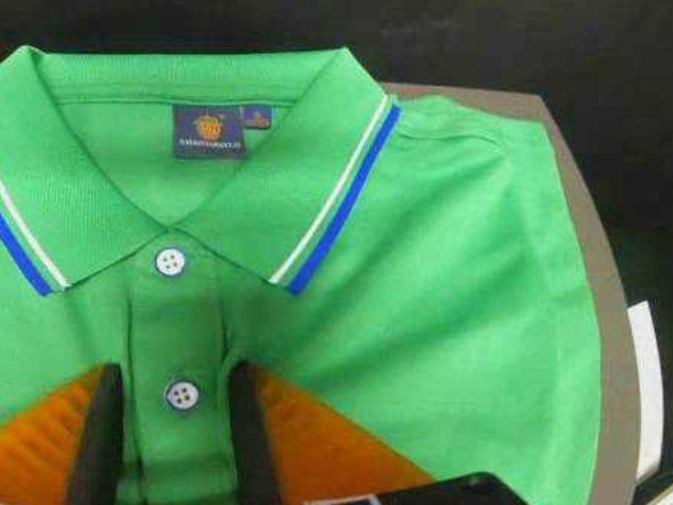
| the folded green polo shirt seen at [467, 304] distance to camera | 17.9 centimetres |
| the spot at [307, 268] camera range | 16.6 centimetres |
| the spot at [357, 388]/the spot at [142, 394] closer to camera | The spot at [142, 394] |
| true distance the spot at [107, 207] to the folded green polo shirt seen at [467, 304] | 13.5 centimetres |
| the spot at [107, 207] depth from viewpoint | 14.8 centimetres |
